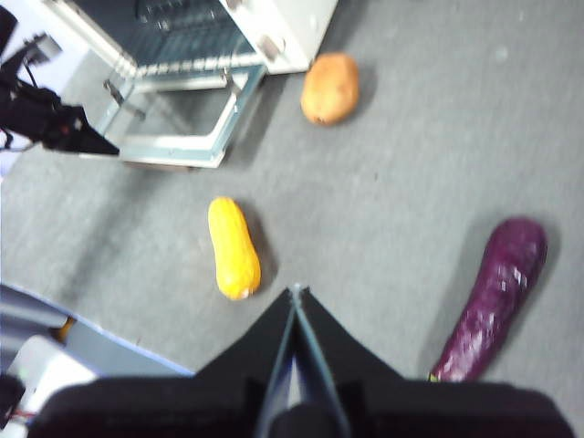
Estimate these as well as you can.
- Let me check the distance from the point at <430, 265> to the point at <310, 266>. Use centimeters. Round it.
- I get 12 centimeters.
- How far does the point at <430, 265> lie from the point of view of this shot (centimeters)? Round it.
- I'd say 37 centimeters.
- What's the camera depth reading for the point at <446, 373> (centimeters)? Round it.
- 30 centimeters, roughly.
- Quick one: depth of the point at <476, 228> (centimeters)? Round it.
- Depth: 36 centimeters.
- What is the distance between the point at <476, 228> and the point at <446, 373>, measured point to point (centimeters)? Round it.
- ~13 centimeters
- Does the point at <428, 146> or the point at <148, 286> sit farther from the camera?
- The point at <148, 286> is deeper.
